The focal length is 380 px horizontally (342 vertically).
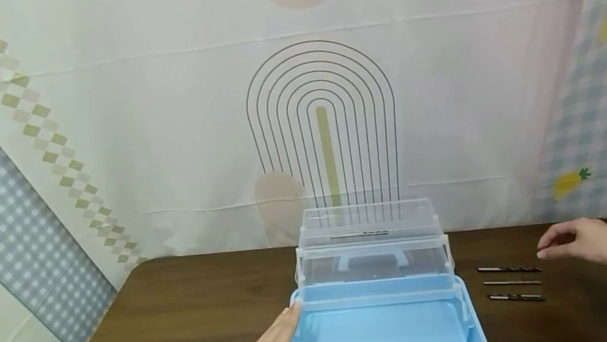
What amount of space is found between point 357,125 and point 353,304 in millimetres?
331

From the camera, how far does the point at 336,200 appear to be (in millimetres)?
731

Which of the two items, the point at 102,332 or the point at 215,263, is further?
the point at 215,263

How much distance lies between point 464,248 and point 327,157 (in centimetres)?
34.0

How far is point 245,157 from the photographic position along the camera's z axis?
69.3 cm

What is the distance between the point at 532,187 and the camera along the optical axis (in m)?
0.678

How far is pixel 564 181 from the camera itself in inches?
26.27

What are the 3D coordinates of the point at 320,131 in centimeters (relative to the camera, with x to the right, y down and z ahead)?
(3.0, -7.4, 66.3)

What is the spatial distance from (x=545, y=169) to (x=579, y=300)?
25.7 cm

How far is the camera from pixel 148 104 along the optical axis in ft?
2.130

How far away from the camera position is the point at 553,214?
0.705 meters

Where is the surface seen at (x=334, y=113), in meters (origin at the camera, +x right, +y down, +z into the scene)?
(0.053, -0.104, 0.648)

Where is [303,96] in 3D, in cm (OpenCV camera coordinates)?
(0.2, -13.2, 63.6)

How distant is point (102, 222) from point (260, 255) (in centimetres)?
29.7

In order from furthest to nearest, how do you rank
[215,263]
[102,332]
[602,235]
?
[215,263] → [102,332] → [602,235]

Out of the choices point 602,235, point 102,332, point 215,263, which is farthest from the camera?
point 215,263

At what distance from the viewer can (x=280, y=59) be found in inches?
23.87

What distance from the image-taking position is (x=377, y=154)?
26.77 inches

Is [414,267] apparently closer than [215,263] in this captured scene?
Yes

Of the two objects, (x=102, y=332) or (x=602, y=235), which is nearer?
(x=602, y=235)

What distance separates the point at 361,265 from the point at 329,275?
6.5 centimetres

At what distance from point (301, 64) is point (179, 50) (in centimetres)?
17.5

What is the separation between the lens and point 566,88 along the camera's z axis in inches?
21.65
